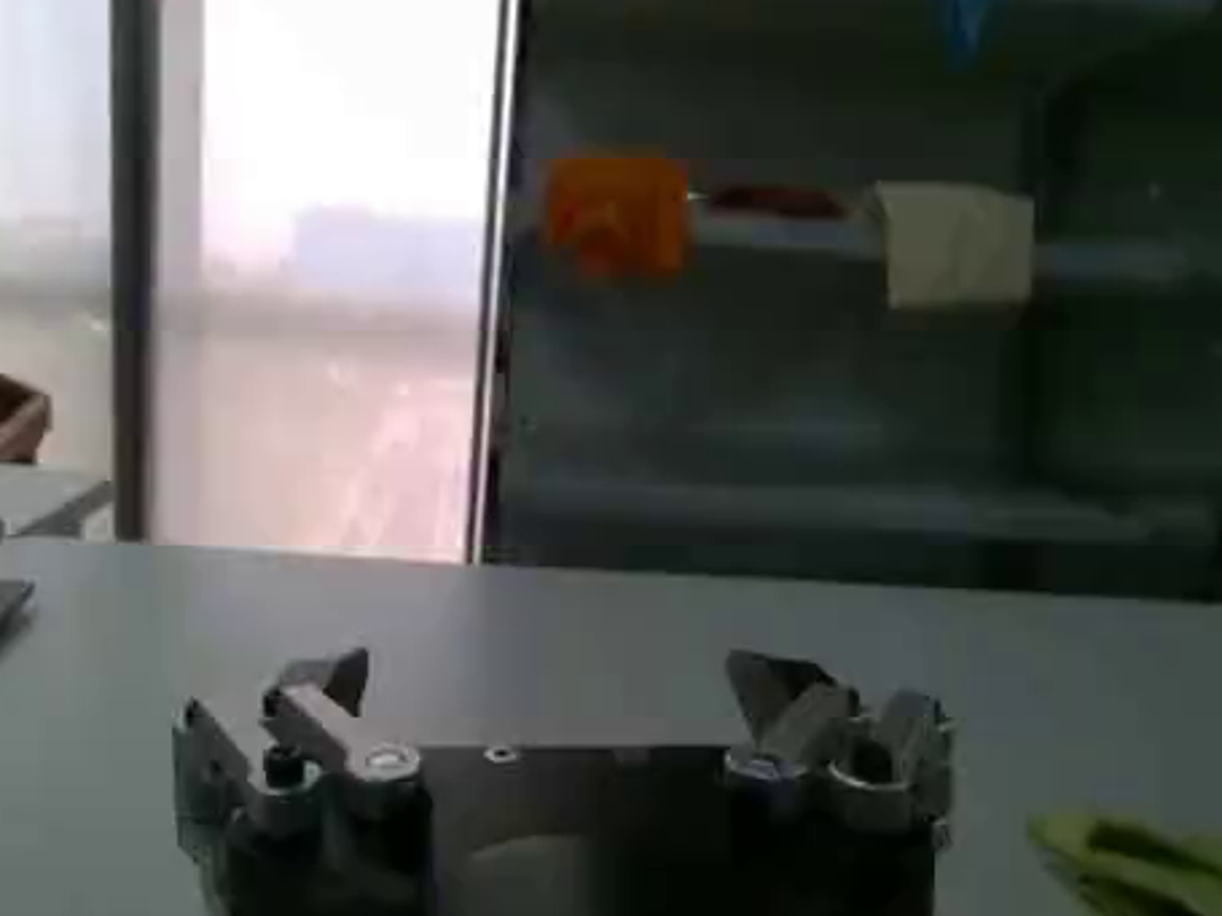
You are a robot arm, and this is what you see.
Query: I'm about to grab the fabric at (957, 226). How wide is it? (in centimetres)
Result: 19.5
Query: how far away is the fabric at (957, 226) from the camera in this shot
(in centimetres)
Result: 113.9
